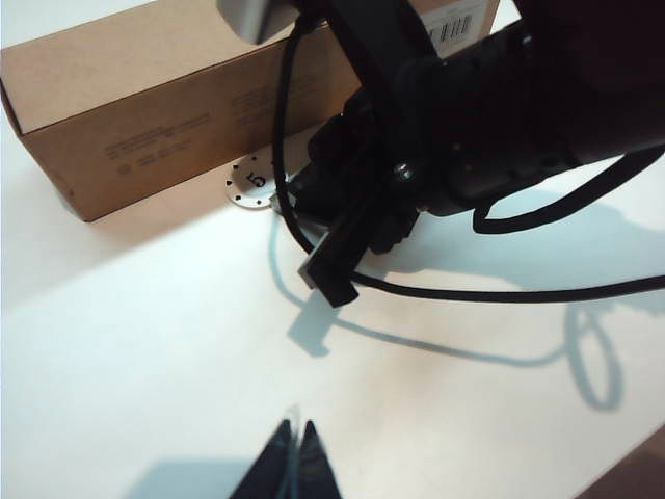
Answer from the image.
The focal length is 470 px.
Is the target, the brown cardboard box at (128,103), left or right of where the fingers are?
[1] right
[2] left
2
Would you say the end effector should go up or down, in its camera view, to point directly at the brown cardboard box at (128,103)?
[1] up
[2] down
1
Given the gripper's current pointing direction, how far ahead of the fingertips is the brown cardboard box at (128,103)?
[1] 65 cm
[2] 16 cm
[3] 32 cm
2
